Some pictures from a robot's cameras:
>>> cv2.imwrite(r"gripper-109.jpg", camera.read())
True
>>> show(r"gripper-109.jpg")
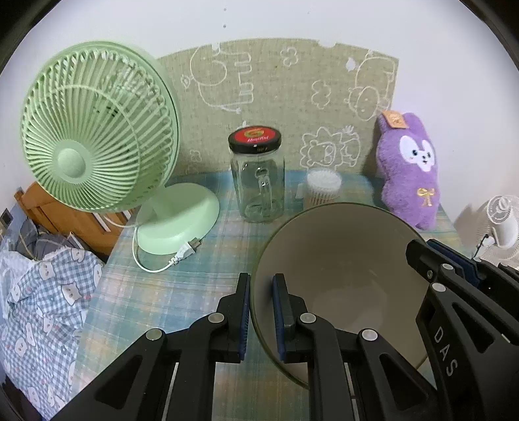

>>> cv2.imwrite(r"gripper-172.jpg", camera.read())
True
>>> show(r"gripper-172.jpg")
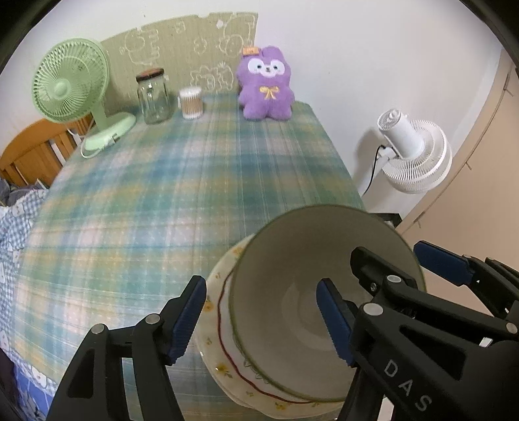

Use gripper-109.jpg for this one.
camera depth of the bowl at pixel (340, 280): 142 mm.
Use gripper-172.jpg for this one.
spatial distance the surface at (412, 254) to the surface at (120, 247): 332 mm.
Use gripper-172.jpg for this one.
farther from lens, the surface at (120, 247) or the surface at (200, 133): The surface at (200, 133).
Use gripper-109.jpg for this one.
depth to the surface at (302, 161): 403 mm.
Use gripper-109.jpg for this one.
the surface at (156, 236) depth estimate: 302 mm.
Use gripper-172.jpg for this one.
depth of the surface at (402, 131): 443 mm.
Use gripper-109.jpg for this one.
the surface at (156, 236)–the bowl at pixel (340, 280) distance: 283 mm.
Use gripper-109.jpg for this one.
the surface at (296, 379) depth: 67 mm.
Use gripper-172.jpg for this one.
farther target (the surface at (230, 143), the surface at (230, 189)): The surface at (230, 143).
